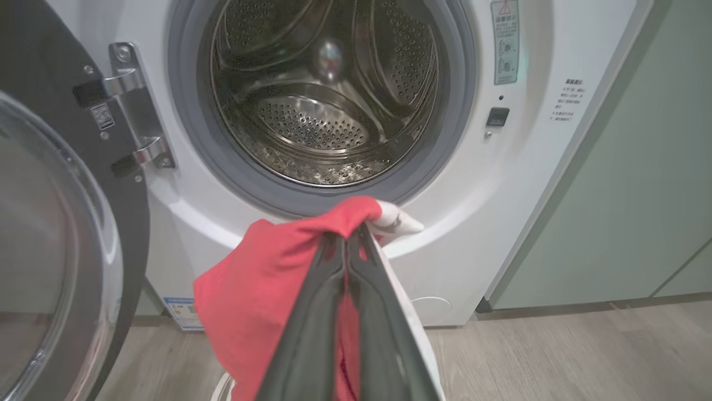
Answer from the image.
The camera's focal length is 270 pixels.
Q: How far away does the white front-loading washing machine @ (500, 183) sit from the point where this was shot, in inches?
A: 14.3
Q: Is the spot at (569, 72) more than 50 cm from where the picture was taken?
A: No.
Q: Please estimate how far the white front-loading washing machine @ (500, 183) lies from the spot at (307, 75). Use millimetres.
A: 509
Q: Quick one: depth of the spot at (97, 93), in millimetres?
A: 244
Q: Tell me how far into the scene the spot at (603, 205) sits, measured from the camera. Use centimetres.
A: 40.8
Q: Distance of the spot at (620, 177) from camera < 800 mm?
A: Yes.
